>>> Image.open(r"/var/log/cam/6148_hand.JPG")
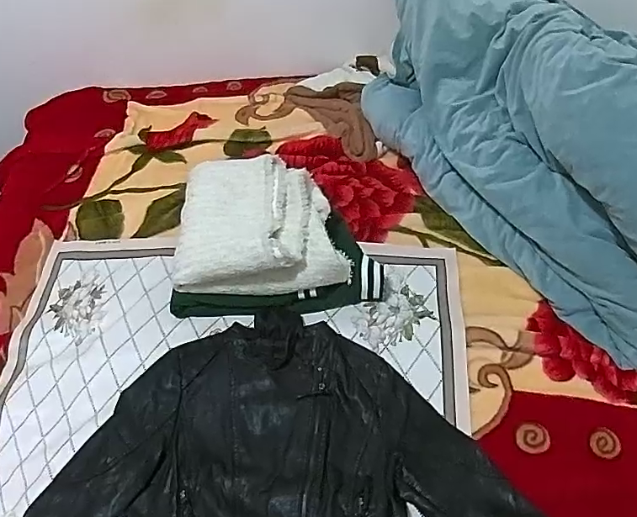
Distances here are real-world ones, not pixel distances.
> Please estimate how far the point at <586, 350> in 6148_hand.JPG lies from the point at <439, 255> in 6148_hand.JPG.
From the point at <586, 350> in 6148_hand.JPG to the point at <439, 255> in 6148_hand.JPG it is 34 centimetres.
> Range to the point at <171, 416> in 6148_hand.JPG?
The point at <171, 416> in 6148_hand.JPG lies at roughly 76 centimetres from the camera.
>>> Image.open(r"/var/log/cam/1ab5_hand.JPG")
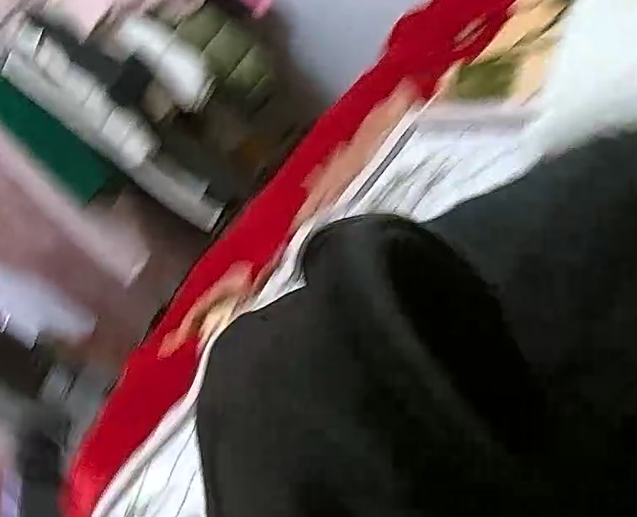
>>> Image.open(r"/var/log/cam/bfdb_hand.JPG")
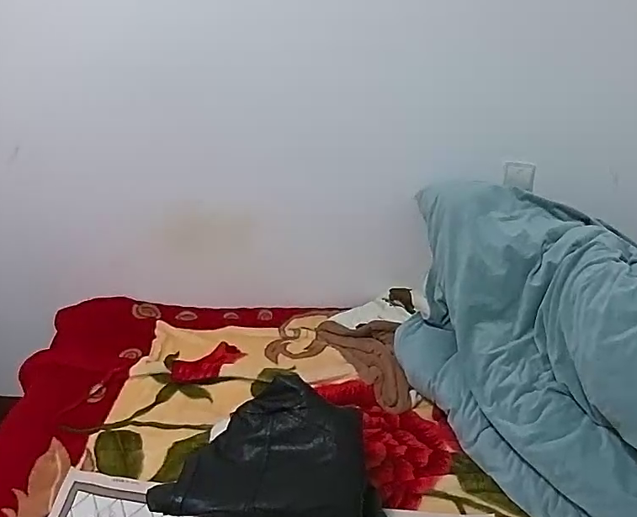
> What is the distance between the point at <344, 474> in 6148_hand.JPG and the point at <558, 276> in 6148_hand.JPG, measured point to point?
The estimated distance from the point at <558, 276> in 6148_hand.JPG to the point at <344, 474> in 6148_hand.JPG is 54 centimetres.
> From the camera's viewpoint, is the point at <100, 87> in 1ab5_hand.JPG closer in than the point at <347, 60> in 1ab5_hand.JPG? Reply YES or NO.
YES
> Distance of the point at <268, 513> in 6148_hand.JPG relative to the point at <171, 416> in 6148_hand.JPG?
In the real scene, the point at <171, 416> in 6148_hand.JPG and the point at <268, 513> in 6148_hand.JPG are separated by 22 centimetres, point to point.
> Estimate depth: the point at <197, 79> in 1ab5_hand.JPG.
In camera coordinates, the point at <197, 79> in 1ab5_hand.JPG has a depth of 136 centimetres.
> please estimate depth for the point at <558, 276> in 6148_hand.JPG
The camera's distance to the point at <558, 276> in 6148_hand.JPG comes out to 89 centimetres.
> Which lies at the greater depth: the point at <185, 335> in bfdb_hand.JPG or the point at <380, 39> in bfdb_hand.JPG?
Of the point at <185, 335> in bfdb_hand.JPG and the point at <380, 39> in bfdb_hand.JPG, the more remote from the camera is the point at <185, 335> in bfdb_hand.JPG.
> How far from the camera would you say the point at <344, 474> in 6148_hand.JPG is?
Relative to the camera, the point at <344, 474> in 6148_hand.JPG sits at a depth of 70 centimetres.
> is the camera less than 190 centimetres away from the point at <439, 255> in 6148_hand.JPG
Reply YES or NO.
YES
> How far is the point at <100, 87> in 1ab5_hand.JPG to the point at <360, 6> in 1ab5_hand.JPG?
The estimated distance from the point at <360, 6> in 1ab5_hand.JPG to the point at <100, 87> in 1ab5_hand.JPG is 75 centimetres.
